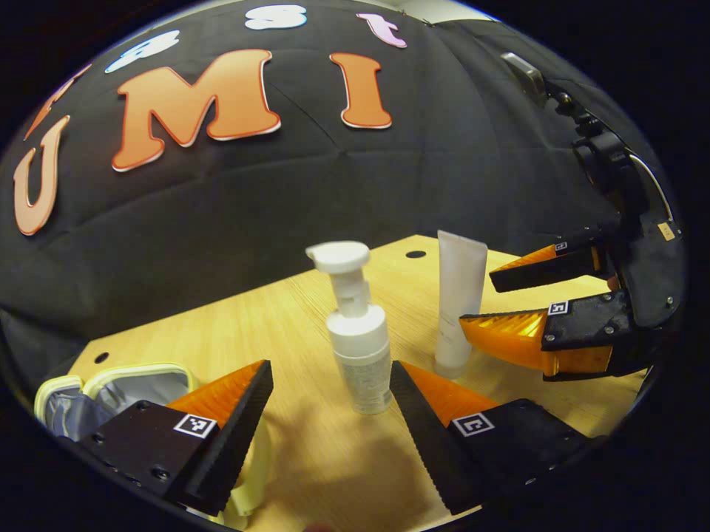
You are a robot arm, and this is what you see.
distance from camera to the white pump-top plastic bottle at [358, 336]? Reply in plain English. In camera coordinates, the white pump-top plastic bottle at [358, 336] has a depth of 15.4 cm.
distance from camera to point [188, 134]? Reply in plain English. In camera coordinates, point [188, 134] has a depth of 32.6 cm.
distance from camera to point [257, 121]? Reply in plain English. In camera coordinates, point [257, 121] has a depth of 38.6 cm.
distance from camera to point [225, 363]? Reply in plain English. In camera coordinates, point [225, 363] has a depth of 31.2 cm.
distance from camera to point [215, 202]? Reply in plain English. In camera coordinates, point [215, 202] has a depth of 43.0 cm.
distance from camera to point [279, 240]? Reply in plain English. In camera coordinates, point [279, 240] has a depth of 54.2 cm.
